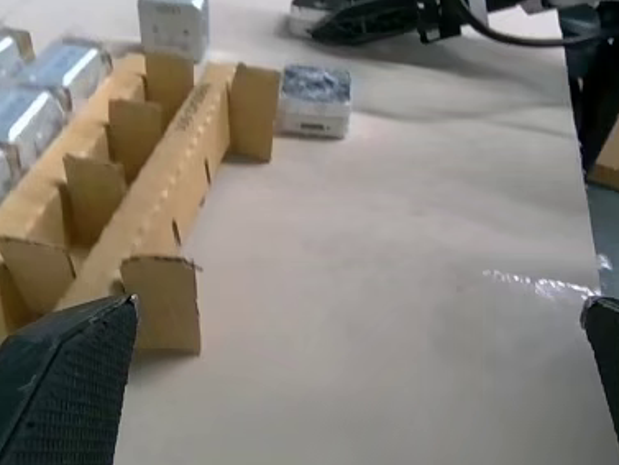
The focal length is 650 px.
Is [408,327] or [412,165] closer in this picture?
[408,327]

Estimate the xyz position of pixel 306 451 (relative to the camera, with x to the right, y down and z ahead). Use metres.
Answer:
(-0.001, 0.073, 0.212)

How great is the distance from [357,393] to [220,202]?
0.12 meters

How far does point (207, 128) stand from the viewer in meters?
0.30

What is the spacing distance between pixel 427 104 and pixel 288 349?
21.0cm

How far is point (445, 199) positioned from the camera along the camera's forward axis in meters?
0.33

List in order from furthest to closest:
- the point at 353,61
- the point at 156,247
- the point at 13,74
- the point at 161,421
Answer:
the point at 353,61 > the point at 13,74 > the point at 156,247 > the point at 161,421

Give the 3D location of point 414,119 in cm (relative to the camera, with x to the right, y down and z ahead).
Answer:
(6.1, -6.5, 38.1)

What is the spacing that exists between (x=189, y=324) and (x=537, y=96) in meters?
0.29

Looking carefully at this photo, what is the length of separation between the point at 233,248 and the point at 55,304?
0.261 ft

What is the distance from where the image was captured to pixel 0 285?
0.23 meters

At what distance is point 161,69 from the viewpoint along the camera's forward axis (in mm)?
327

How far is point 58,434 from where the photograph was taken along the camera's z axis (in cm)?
7.0

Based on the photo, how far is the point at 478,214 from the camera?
31.9cm

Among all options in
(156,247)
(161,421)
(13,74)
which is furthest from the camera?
(13,74)

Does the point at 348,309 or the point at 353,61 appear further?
the point at 353,61

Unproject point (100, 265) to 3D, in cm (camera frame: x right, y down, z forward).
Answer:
(-7.2, 1.1, 22.2)

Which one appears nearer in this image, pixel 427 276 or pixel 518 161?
pixel 427 276

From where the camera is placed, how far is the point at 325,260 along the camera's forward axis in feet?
0.93

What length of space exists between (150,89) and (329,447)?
207mm

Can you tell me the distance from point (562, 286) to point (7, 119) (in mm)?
248

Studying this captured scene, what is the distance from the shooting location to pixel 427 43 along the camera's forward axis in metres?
0.46

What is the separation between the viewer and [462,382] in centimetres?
24.0
